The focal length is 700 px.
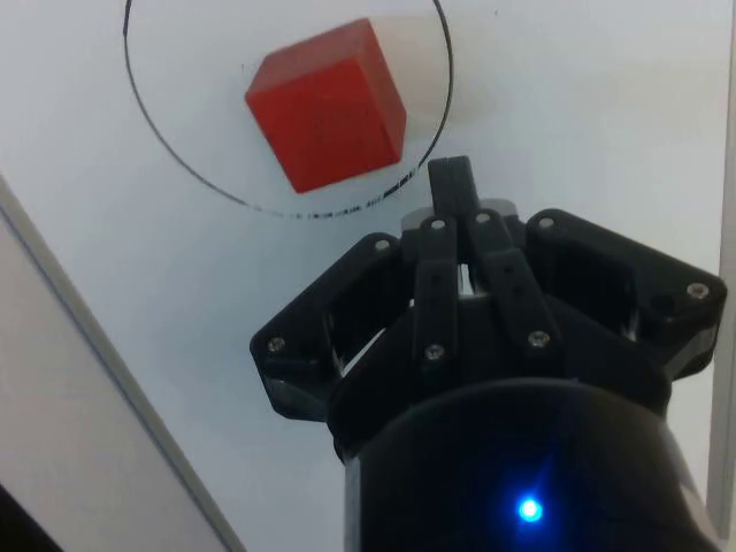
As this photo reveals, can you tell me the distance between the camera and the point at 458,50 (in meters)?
0.307

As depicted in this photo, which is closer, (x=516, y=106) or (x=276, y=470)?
(x=516, y=106)

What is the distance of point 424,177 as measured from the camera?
0.348 metres

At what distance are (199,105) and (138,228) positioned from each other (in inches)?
3.46

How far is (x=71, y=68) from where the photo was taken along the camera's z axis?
1.087ft

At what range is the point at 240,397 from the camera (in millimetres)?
471

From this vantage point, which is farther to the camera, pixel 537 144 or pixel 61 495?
pixel 61 495

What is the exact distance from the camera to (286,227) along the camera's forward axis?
37.6cm

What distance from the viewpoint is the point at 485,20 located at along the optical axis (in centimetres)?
29.9

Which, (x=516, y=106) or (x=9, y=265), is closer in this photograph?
(x=516, y=106)

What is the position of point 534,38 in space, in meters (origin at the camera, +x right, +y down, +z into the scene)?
(0.070, -0.107, 0.301)

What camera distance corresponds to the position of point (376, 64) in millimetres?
291

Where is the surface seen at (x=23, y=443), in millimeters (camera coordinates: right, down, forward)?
(-201, 90, 410)

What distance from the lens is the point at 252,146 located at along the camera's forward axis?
0.348m

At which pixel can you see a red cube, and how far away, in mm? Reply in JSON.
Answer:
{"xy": [328, 104], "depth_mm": 270}

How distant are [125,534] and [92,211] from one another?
0.250m

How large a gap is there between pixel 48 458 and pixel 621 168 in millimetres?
366

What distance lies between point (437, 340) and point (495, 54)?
20.3 cm

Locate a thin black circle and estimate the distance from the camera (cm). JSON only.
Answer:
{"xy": [182, 161], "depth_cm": 35.8}
